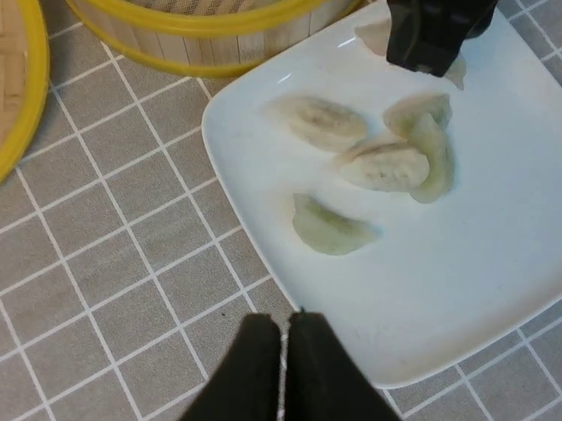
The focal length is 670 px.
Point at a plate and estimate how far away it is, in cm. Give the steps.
Pixel: (476, 258)
Endpoints: (322, 30), (517, 326)
Span in pixels = √((517 - 322)² + (326 - 30)²) = 354 px
Physical span ≈ 23.8 cm
Distance from the camera = focal length × physical span / span in pixels = 670 × 23.8 / 354 = 45.0 cm
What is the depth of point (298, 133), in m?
0.467
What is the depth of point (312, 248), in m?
0.446
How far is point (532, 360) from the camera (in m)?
0.433
